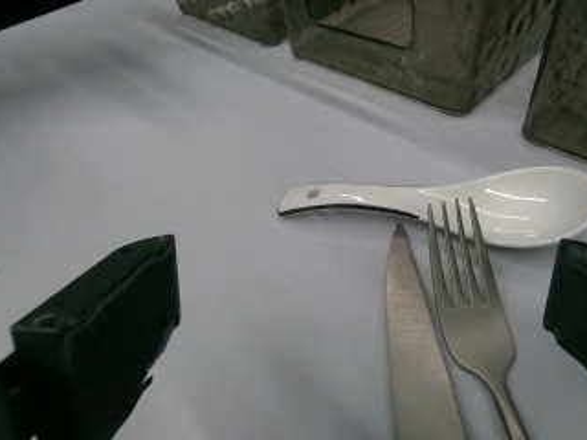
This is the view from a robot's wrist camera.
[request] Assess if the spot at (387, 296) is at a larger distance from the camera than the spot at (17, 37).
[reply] nope
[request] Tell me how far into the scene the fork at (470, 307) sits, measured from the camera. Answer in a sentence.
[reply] That's 14.3 centimetres.
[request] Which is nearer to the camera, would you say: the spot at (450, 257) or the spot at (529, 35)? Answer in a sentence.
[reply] That's the spot at (450, 257).
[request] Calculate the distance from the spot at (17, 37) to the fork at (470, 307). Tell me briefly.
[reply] roughly 52.5 centimetres
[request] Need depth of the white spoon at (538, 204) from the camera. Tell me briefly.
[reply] Roughly 15.7 centimetres from the viewpoint.
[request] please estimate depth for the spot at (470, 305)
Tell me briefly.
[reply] Estimated at 14.4 centimetres.
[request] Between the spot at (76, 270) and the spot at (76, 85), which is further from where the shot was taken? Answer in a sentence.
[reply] The spot at (76, 85) is the more distant one.
